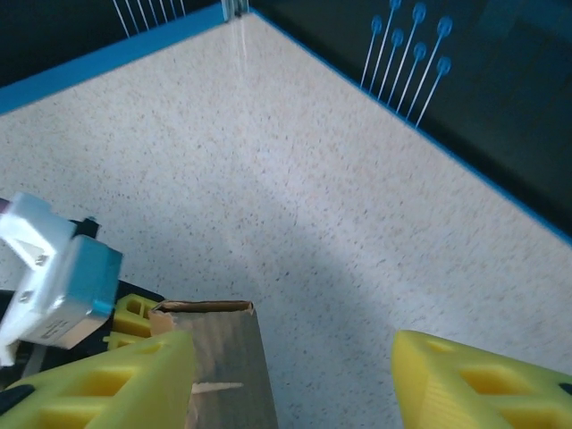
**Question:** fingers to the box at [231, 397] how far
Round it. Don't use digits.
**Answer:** Three inches

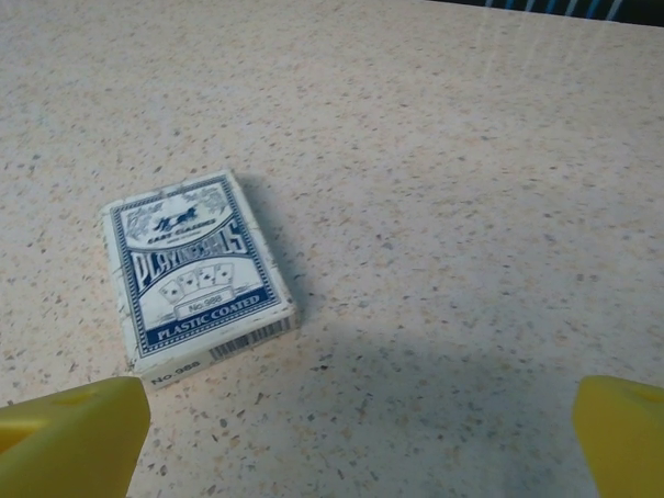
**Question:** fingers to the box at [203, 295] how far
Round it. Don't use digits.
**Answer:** Four inches

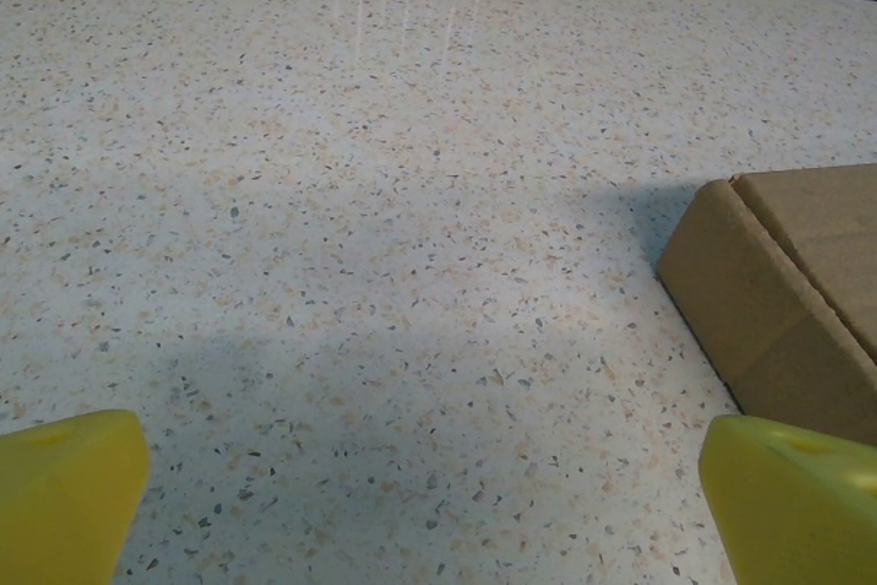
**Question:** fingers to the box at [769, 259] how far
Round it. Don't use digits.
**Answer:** Five inches

